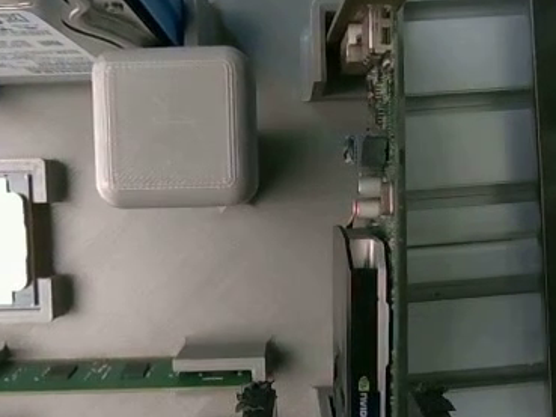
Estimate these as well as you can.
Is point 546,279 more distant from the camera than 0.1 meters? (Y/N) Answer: Y
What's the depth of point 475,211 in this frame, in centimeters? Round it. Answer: 25 centimeters
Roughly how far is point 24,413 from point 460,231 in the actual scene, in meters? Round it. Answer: 0.20 meters
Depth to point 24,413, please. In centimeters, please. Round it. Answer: 25 centimeters
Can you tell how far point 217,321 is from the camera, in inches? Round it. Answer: 10 inches
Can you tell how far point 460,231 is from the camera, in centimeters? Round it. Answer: 25 centimeters
